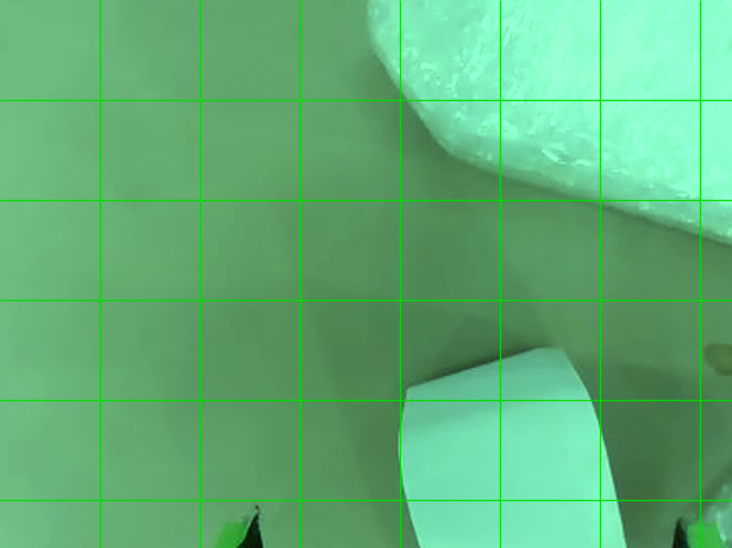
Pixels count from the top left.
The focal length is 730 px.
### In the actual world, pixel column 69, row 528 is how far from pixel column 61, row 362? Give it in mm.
63mm

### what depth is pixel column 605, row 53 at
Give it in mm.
134mm

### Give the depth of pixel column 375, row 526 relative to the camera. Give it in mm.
232mm

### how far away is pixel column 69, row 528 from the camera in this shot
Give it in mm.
242mm

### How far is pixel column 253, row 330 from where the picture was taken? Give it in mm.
227mm

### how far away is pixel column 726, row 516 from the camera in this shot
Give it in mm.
206mm

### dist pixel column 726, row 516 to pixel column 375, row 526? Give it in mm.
116mm

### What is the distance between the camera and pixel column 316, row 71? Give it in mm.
215mm

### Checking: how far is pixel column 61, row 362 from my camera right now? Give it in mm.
234mm

